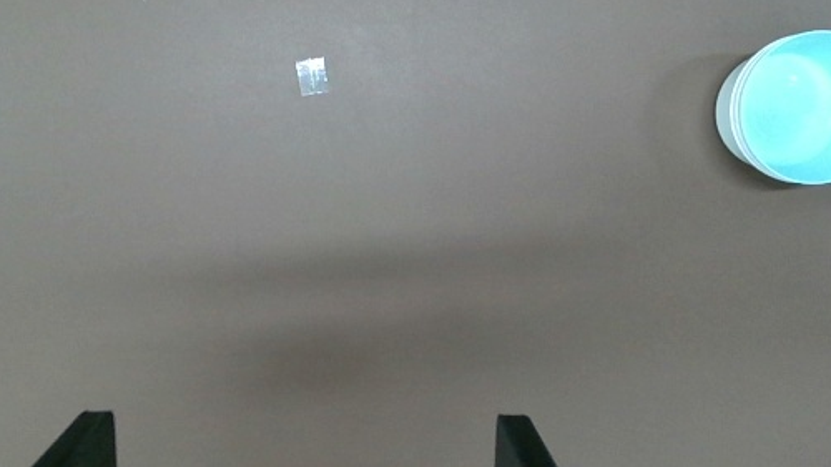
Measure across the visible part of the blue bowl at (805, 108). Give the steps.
Real span ≈ 12.0 cm
Edge pixels: (795, 34), (795, 183)
Span in the image = 183 - 34 = 149 px
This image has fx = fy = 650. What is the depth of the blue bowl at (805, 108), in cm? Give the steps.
Distance = focal length × real span / span in the image = 650 × 12.0 / 149 = 52.3 cm
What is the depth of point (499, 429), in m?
0.14
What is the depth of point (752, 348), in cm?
56.7
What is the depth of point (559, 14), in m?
0.55
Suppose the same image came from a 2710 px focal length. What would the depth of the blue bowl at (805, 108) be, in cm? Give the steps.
Distance = focal length × real span / span in the image = 2710 × 12.0 / 149 = 218.3 cm
